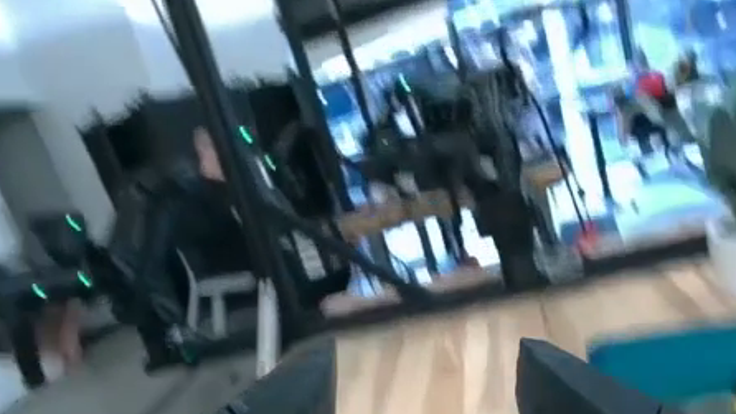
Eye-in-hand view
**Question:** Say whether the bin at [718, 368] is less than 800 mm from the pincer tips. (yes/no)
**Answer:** Yes.

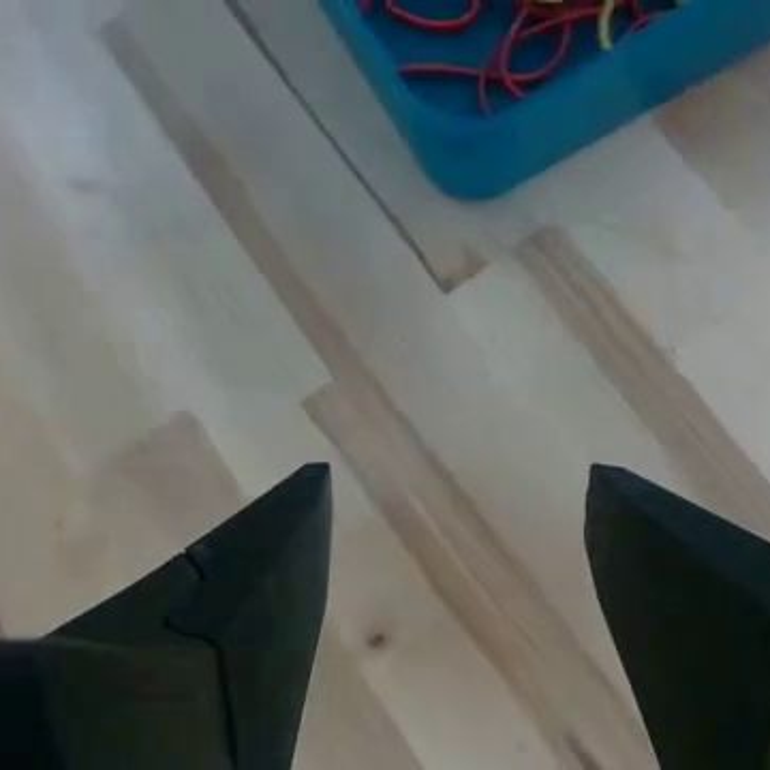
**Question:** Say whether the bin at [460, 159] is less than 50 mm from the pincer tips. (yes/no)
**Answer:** No.

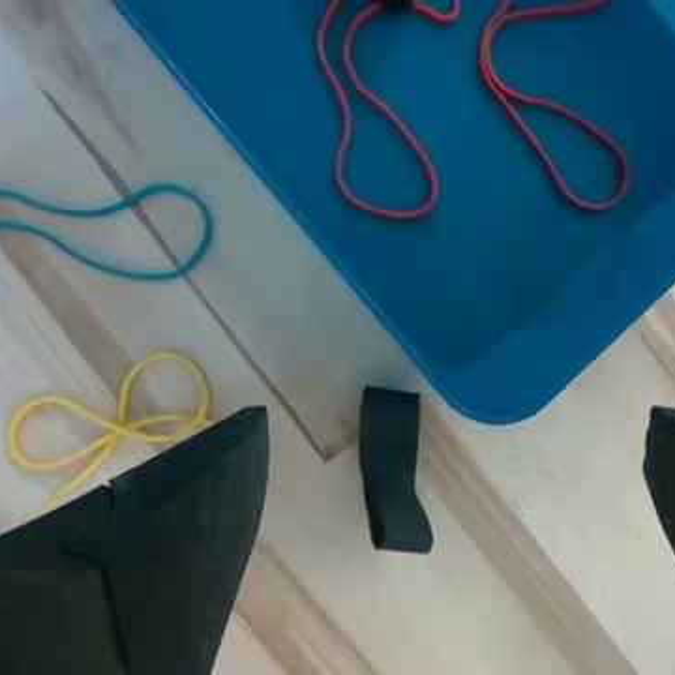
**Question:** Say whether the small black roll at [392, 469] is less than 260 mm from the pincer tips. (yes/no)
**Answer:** Yes.

